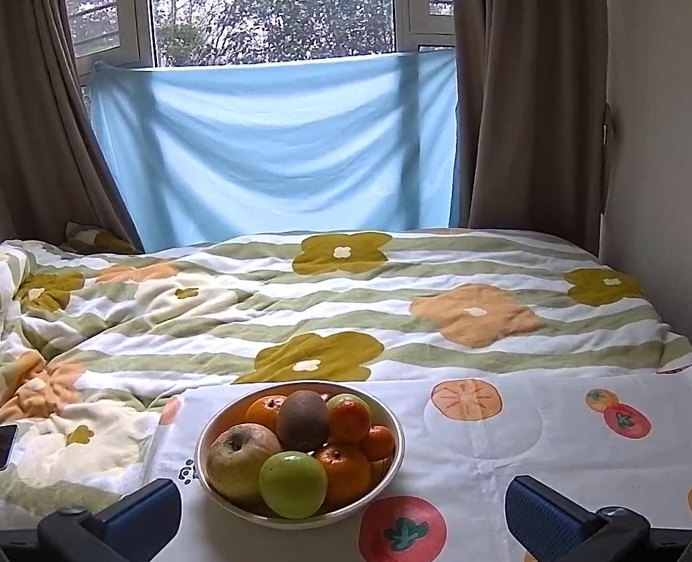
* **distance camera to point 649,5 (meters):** 1.13
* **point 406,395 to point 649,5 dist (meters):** 1.39
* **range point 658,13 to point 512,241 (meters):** 0.86
